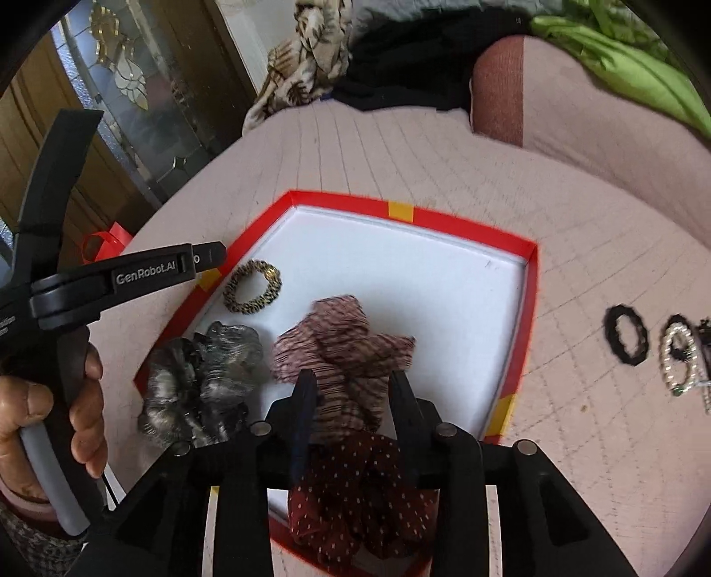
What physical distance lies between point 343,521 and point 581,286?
0.836 ft

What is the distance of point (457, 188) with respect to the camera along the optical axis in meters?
0.279

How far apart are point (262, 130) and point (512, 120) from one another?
553 mm

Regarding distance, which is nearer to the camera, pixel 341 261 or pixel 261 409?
pixel 261 409

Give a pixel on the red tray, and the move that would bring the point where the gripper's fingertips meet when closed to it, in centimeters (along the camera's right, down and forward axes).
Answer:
[462, 222], offset (9.3, -10.7, 8.0)

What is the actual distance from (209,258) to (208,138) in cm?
95.5

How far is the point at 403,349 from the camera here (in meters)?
0.158

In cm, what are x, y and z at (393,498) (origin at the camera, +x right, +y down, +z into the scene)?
(2.0, 9.2, 10.7)

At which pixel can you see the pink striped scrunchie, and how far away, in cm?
(342, 346), 16.1 cm

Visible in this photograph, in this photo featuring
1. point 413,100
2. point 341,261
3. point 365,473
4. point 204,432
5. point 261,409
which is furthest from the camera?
point 413,100

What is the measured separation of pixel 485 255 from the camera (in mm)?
214

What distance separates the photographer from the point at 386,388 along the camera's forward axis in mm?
153

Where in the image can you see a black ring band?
(627, 335)

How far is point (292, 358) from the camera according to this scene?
16.2 cm

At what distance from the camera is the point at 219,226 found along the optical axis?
0.341m

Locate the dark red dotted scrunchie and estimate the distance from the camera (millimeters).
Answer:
[360, 497], 112 millimeters

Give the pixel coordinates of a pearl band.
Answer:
(678, 357)

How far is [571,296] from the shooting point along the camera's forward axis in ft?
0.582

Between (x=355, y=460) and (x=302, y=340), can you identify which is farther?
(x=302, y=340)

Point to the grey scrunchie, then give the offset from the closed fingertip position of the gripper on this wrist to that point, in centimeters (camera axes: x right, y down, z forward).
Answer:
(202, 382), offset (-9.1, 0.9, 1.5)

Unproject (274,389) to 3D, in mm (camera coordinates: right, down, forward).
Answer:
(-55, 59, 183)

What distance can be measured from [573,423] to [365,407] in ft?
0.488

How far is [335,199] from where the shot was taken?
26.7 cm
